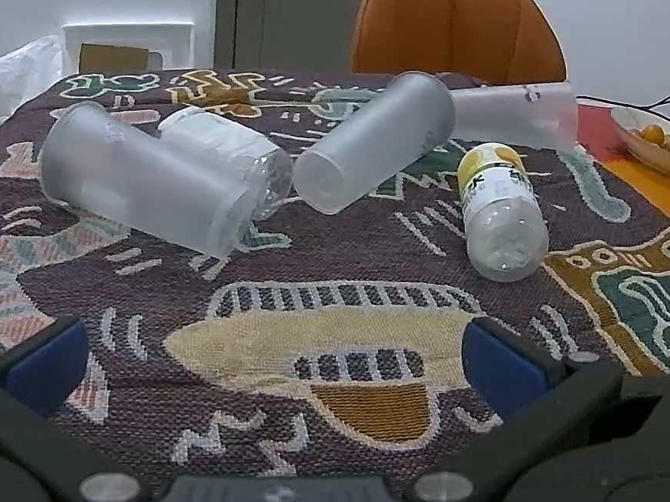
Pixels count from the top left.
Estimate the width of the frosted plastic cup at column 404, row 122: is it below 0.04 m? Yes or no?
Answer:
No
Is the frosted plastic cup positioned nearer to the camera than the patterned cloth at column 310, row 353, or farther away from it? Answer with closer or farther.
Answer:
Farther
In the wrist camera image, which vertical direction is the patterned cloth at column 310, row 353 from the frosted plastic cup? Reply with down or up.
Answer:
Down
